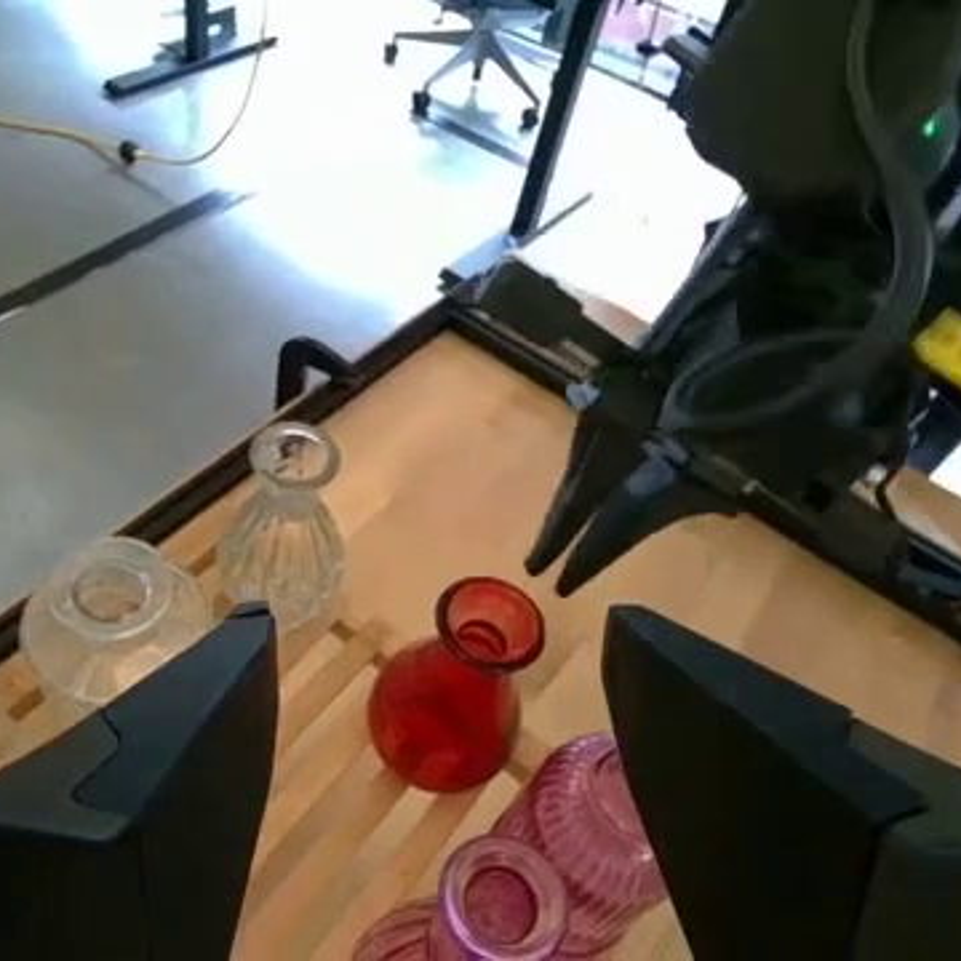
**Someone meant to say 'the right one' of the red vase at (468, 695) and the small vase at (278, 548), as the camera sees them, but said 'the left one' by mistake. Which did they intend, the red vase at (468, 695) or the small vase at (278, 548)?**
The red vase

**If the two objects switched spots, which would shift right in the camera's view, the pink vase at (492, 919) or the small vase at (278, 548)?**
The small vase

**Scrolling through this picture from its lower end, which of the red vase at (468, 695) or the small vase at (278, 548) do you come across first?**
The red vase

**If a scanner read this picture from top to bottom, which of the small vase at (278, 548) or the pink vase at (492, 919) would get scanned first?**
The small vase

**Would the lens need a shorter focus distance for the red vase at (468, 695) than for the pink vase at (492, 919)?**
No

